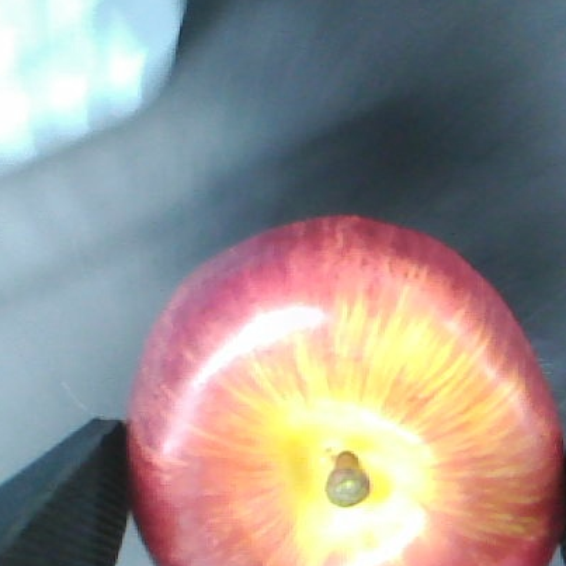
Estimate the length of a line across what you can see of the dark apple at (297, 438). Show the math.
Real size ~ 7.1 cm
Endpoints: (129, 438), (561, 438)
Apparent size = 561 - 129 = 432 px
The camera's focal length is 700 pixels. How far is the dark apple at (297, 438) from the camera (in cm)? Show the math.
Depth = focal length * real size / apparent size = 700 * 7.1 / 432 = 11.5 cm
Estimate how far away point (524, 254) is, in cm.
23.9
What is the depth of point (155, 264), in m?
0.22
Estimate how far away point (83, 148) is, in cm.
21.7
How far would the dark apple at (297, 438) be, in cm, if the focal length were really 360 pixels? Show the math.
Depth = focal length * real size / apparent size = 360 * 7.1 / 432 = 5.9 cm
